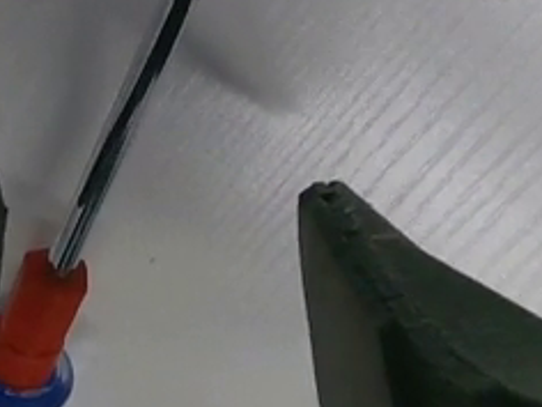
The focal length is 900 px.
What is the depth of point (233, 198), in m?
0.174
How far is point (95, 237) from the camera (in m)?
0.177
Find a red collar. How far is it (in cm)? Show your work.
Position in the image: (19, 371)
Edges: (9, 390), (55, 269)
Apparent size = √((55 - 9)² + (390 - 269)²) = 129 px
Real size ≈ 2.5 cm
Distance = focal length · real size / apparent size = 900 · 2.5 / 129 = 17.4 cm
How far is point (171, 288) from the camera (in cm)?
18.3
